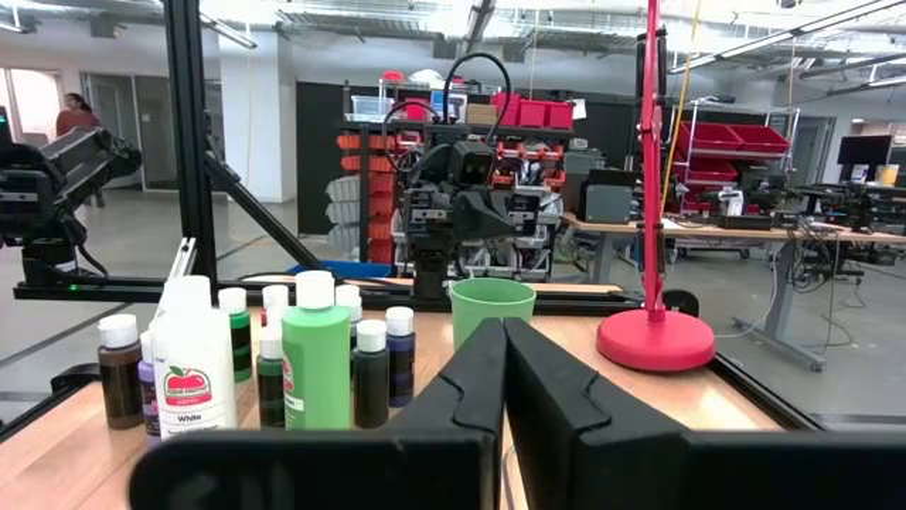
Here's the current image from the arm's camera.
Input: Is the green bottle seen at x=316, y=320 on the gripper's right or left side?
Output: left
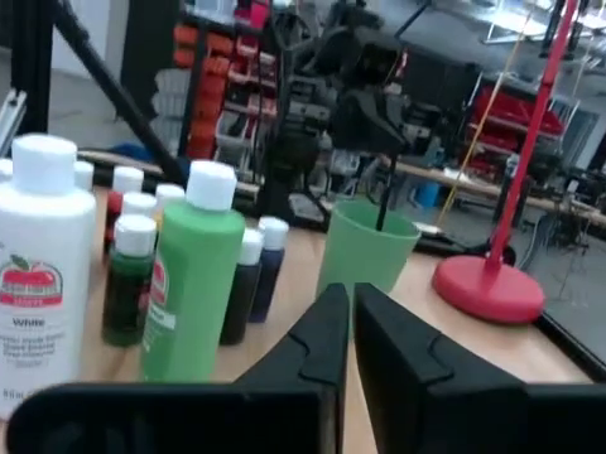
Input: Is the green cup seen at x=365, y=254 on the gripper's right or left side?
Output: right
